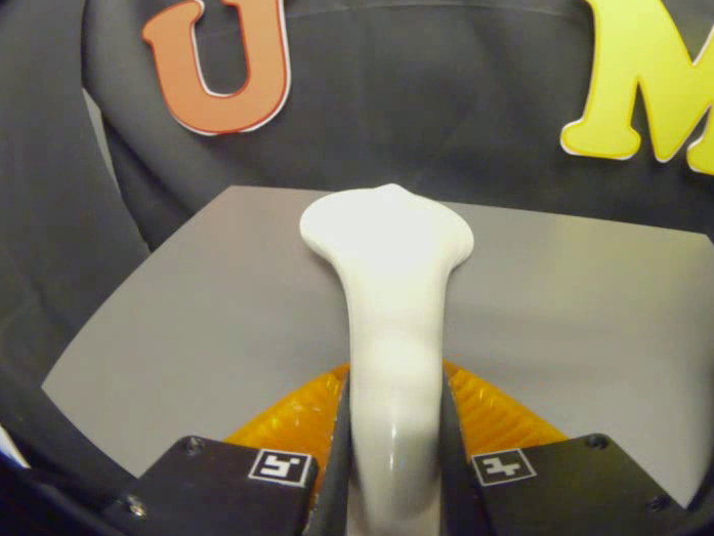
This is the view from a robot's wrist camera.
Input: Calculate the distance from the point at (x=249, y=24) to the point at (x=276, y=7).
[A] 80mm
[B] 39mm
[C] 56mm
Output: [B]
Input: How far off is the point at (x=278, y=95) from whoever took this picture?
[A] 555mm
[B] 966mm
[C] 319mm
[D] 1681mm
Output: [C]
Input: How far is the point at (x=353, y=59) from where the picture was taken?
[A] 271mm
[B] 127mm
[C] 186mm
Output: [A]
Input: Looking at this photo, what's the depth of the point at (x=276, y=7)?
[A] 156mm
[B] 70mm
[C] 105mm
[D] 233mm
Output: [D]
